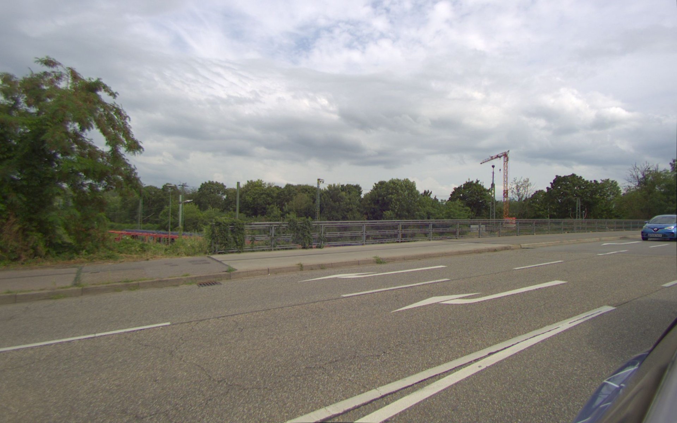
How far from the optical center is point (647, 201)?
5646cm

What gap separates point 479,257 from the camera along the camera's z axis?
40.5 ft

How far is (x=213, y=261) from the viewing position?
1025 centimetres

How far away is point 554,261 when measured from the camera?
11.1 metres

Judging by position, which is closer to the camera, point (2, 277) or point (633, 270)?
point (2, 277)

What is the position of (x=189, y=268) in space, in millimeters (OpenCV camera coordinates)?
(-3712, 1504, 9021)

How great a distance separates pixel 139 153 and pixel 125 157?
0.99 m

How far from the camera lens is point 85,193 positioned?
36.4 ft

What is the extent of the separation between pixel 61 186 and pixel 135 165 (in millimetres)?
2208

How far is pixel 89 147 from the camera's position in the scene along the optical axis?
11.1 m

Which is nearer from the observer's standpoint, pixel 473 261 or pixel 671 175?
pixel 473 261

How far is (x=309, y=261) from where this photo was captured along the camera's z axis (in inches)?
408

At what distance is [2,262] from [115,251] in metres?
2.55

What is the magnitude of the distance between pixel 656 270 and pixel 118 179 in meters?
15.5

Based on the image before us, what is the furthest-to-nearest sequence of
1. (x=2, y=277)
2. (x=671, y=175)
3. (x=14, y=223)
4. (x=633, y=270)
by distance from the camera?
1. (x=671, y=175)
2. (x=14, y=223)
3. (x=633, y=270)
4. (x=2, y=277)

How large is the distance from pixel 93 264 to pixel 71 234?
2241mm

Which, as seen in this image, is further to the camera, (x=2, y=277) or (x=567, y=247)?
(x=567, y=247)

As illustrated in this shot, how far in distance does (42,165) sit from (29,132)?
1020 millimetres

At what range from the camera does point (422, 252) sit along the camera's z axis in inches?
498

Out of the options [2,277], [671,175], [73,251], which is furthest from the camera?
[671,175]

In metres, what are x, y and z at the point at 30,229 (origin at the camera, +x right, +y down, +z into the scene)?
(-8.66, 0.60, 9.97)

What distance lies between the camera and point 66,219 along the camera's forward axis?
1034 centimetres

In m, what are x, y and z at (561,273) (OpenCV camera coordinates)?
(5.67, 1.57, 8.71)
